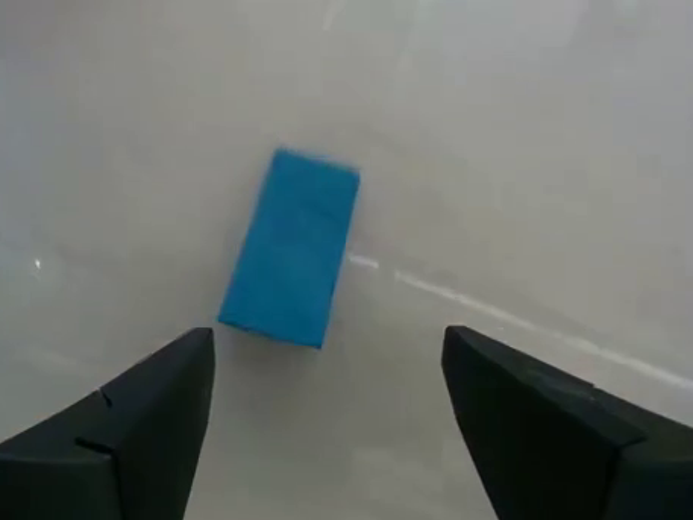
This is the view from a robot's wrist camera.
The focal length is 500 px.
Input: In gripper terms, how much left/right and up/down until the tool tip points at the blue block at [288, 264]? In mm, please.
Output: left by 12, then up by 4
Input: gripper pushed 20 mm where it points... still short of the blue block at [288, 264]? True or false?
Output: true
